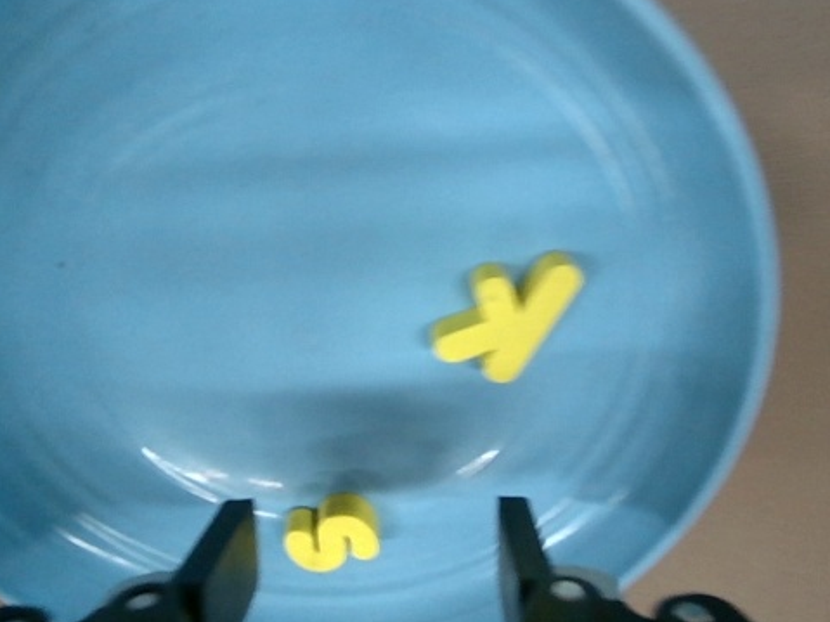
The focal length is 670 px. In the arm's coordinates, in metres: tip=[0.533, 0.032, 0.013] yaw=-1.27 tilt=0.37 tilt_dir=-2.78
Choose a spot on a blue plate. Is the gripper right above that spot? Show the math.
Blue plate: pixel (208, 116)
Spot straight below the gripper: (379, 480)
Error right in the image ≈ -0.029 m
Error up in the image ≈ 0.098 m
Image right, in the arm's axes = (cos(yaw), sin(yaw)) = (cos(-1.27), sin(-1.27)) = (0.296, -0.955)
Image up, in the arm's axes = (-sin(yaw), cos(yaw)) = (0.955, 0.296)
Move = error right × image right + error up × image up = -0.029 × (0.296, -0.955) + 0.098 × (0.955, 0.296) = (0.085, 0.057) m
Goal = tip + move = (0.533, 0.032) + (0.085, 0.057) = (0.618, 0.089) m
Distance to move = √(0.085² + 0.057²) = 0.102 m
Lined up (within 0.02 m)? 0.102 ≥ 0.02, so no
